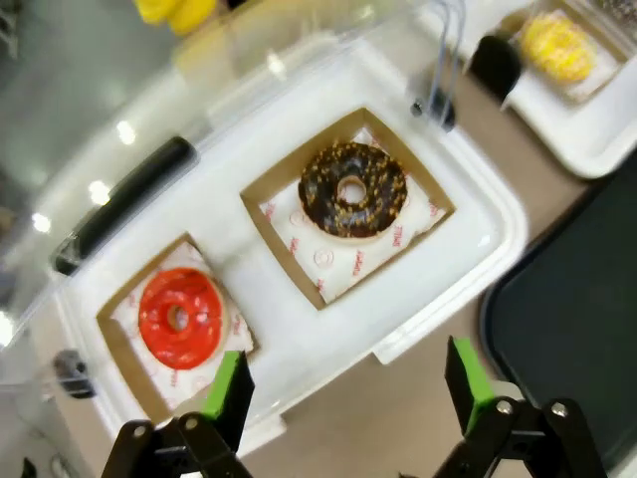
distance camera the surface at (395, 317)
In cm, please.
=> The surface at (395, 317) sits about 30.3 centimetres away.
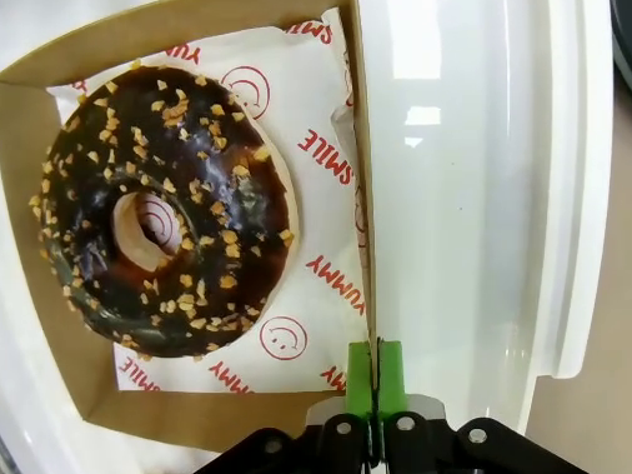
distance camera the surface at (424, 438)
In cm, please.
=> The surface at (424, 438) sits about 9.1 centimetres away.
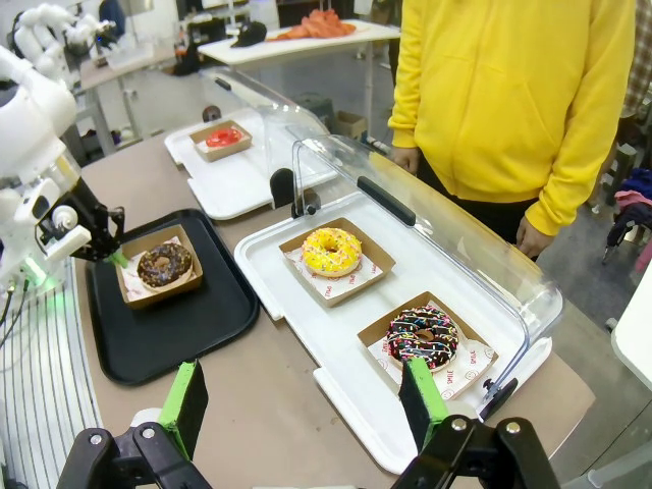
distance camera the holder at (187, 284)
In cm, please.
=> The holder at (187, 284) sits about 55.0 centimetres away.
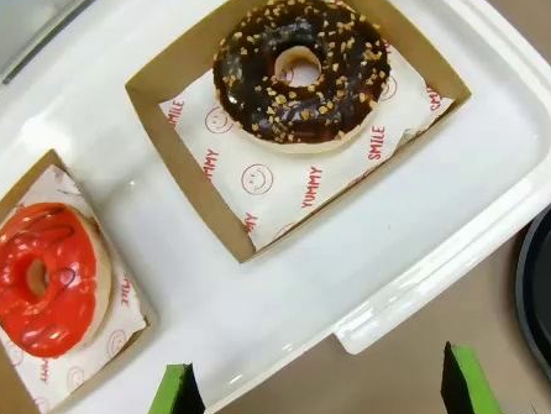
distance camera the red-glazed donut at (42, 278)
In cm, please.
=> The red-glazed donut at (42, 278) sits about 24.9 centimetres away.
